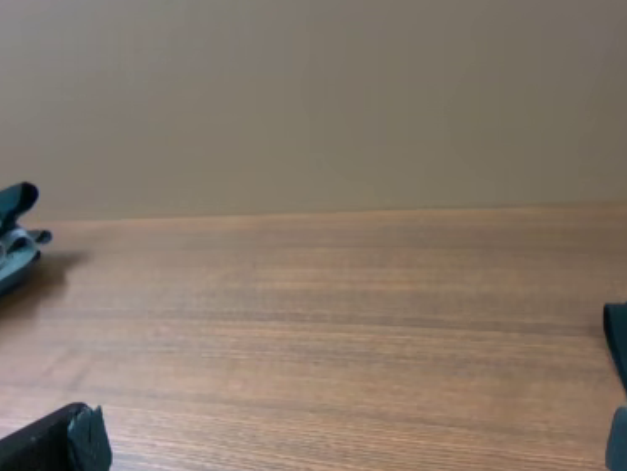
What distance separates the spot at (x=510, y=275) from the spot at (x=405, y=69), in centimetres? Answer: 23.9 cm.
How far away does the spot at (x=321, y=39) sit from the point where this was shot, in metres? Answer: 0.573 m.
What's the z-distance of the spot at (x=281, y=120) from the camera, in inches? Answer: 24.9 in.
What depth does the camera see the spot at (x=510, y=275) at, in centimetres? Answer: 46.6 cm.
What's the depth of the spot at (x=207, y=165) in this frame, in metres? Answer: 0.700 m.
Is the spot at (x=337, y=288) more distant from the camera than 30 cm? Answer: Yes.
